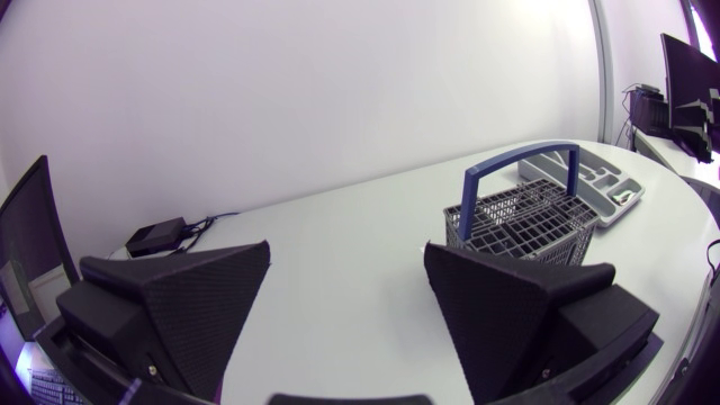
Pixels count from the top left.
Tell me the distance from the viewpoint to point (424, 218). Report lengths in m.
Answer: 0.555
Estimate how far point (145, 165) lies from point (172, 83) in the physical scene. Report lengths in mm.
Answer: 304
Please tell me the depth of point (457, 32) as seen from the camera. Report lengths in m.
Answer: 0.667
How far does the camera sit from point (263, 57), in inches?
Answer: 24.8
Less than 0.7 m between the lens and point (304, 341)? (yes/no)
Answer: Yes
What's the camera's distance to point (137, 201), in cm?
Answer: 71.6
